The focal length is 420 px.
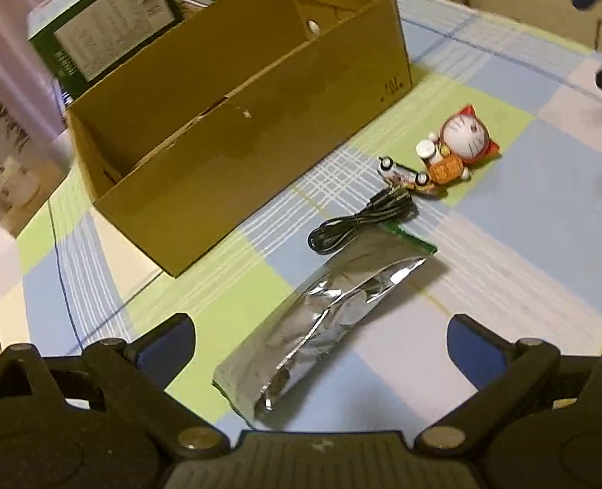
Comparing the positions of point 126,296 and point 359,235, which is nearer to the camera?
point 359,235

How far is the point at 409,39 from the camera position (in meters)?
0.492

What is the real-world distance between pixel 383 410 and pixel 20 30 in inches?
58.87

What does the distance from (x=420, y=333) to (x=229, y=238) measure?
0.677 feet

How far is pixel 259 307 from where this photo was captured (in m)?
0.355

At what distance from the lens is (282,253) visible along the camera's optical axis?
0.377 metres

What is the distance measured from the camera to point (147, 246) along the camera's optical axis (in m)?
0.350

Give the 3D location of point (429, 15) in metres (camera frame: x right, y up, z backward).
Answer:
(0.182, 0.326, -0.510)

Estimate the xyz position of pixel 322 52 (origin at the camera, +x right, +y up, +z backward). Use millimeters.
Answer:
(17, 165, -332)

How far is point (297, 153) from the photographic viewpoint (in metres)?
0.390

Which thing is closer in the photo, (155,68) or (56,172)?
(155,68)

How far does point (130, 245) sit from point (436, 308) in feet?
1.086

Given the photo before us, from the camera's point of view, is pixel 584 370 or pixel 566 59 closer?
pixel 584 370

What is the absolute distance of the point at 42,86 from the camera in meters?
1.193

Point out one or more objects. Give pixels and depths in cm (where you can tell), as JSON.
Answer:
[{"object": "coiled black cable", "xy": [361, 222]}, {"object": "small dark toy", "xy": [402, 174], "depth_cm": 34.9}, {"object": "open brown cardboard box", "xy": [244, 121], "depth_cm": 33.0}, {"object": "crumpled silver foil pouch", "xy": [327, 322], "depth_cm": 26.6}]

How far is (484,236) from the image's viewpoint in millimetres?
320

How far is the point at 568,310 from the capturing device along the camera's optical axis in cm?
26.2

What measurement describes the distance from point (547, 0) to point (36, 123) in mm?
1675
